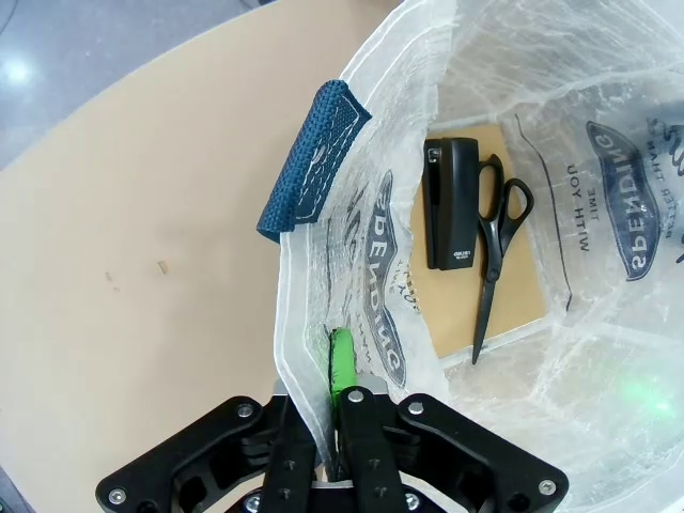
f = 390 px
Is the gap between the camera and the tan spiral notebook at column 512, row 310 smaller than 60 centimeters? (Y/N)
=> Y
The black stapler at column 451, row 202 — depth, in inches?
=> 12.0 inches
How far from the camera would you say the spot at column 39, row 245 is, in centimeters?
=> 31.0 centimeters
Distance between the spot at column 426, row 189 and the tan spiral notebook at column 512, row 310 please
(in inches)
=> 6.3 inches
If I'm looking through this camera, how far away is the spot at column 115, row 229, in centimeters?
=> 32.1 centimeters
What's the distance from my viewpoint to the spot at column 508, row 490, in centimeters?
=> 7.1 centimeters
